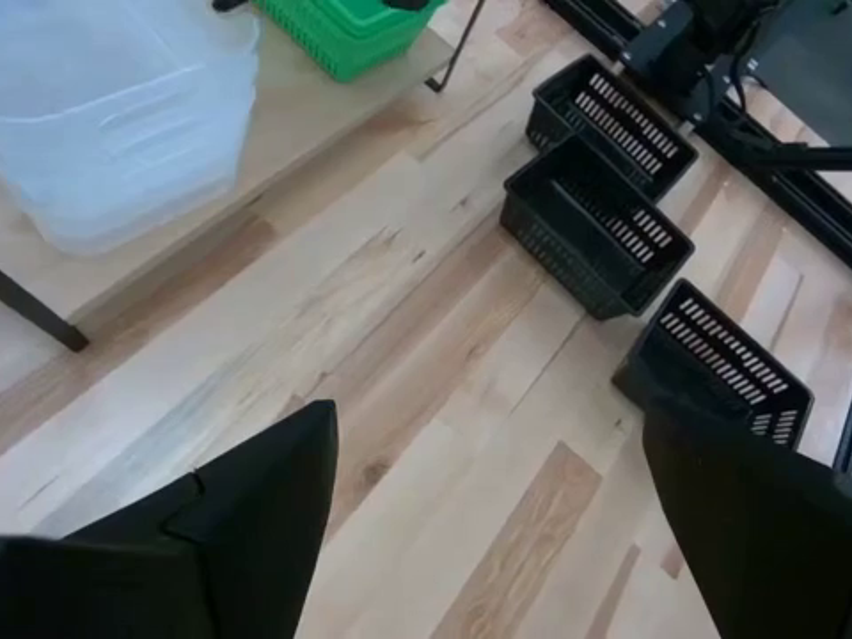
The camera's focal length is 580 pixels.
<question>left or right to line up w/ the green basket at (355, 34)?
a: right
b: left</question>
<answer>b</answer>
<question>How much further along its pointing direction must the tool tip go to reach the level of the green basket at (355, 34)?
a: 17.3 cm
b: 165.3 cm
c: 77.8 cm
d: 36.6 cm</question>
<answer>d</answer>
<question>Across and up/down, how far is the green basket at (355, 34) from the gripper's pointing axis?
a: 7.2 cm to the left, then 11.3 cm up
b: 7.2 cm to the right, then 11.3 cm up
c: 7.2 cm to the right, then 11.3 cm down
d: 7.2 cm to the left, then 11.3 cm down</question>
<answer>a</answer>
